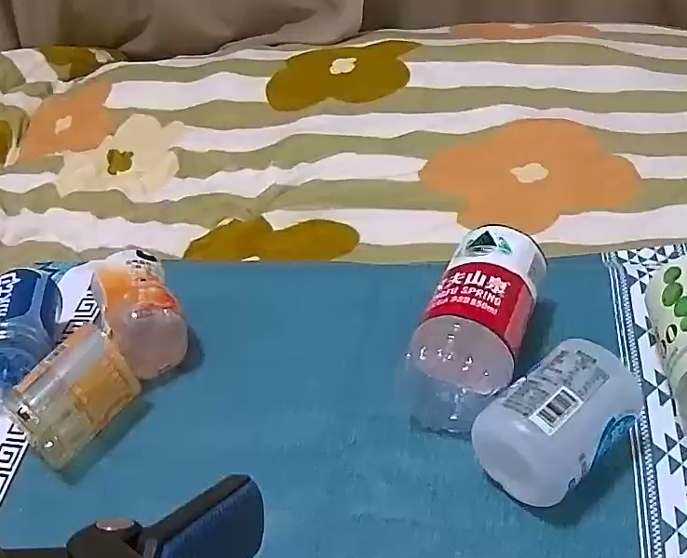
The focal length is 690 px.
**Question:** Could you estimate how far the red-label cup at (476, 324) is from the camera, in centimeters?
**Answer:** 37.2cm

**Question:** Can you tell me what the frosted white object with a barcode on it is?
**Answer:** A plastic bottle

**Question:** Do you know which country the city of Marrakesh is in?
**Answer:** Morocco

**Question:** distance camera the flowered striped quilt at (378, 138)
In centimeters, please.
**Answer:** 104.0cm

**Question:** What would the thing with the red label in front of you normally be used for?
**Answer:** It is normally used for holding drinking water.

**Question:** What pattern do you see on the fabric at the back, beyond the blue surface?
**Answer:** It has wavy green and white stripes with large flowers on them.

